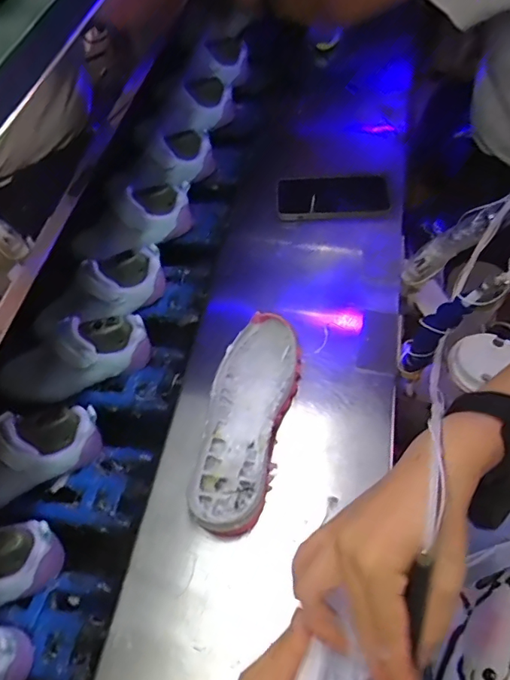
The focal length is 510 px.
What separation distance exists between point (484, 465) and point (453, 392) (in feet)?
0.933

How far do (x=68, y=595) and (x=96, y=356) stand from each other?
0.844 feet

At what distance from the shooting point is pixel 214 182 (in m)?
0.894

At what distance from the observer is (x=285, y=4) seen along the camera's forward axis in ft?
3.400

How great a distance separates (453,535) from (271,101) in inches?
40.64

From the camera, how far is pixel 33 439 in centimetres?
54.1

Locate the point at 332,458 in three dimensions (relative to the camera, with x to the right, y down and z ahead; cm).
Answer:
(8.2, 12.4, 53.0)

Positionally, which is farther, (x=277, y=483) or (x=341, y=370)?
(x=341, y=370)

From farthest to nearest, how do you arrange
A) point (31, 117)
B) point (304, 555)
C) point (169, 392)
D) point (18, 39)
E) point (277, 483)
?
point (31, 117) → point (169, 392) → point (277, 483) → point (18, 39) → point (304, 555)

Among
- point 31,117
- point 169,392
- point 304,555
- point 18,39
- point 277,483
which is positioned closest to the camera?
point 304,555

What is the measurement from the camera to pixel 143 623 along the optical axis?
0.461 m

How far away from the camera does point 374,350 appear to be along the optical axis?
59.3 cm

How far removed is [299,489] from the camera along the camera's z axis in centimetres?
51.3

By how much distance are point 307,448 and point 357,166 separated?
98.1cm

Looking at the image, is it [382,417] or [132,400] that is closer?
[382,417]

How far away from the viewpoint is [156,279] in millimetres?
701

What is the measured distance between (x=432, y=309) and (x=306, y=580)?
459mm

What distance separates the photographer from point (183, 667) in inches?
17.41

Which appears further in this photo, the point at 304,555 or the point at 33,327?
the point at 33,327

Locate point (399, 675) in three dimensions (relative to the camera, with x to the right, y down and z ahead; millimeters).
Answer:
(83, 192, 289)

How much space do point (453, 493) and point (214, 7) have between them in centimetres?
105.5

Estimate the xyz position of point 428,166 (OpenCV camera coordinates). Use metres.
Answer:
(0.366, -0.366, 1.067)

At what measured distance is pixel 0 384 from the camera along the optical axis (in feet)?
2.098
